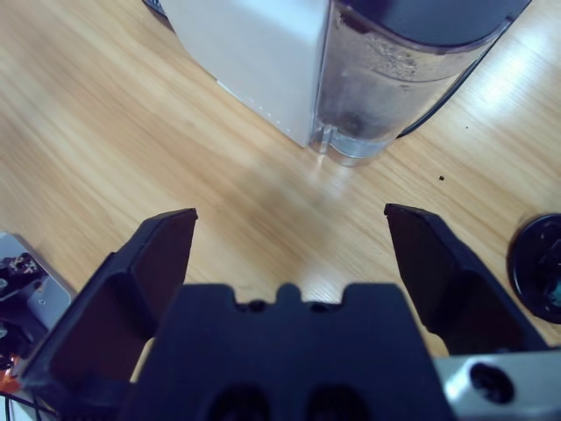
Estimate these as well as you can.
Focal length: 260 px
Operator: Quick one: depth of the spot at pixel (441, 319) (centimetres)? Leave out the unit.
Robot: 8.4
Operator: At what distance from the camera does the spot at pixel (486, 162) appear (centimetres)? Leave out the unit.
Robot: 27.3
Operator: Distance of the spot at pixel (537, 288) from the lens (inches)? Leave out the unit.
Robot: 9.8
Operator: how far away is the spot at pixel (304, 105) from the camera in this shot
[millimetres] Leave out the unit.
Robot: 199
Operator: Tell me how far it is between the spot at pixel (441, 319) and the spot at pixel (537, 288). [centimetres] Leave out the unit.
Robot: 25.7
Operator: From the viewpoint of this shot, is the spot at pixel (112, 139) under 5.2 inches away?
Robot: Nope
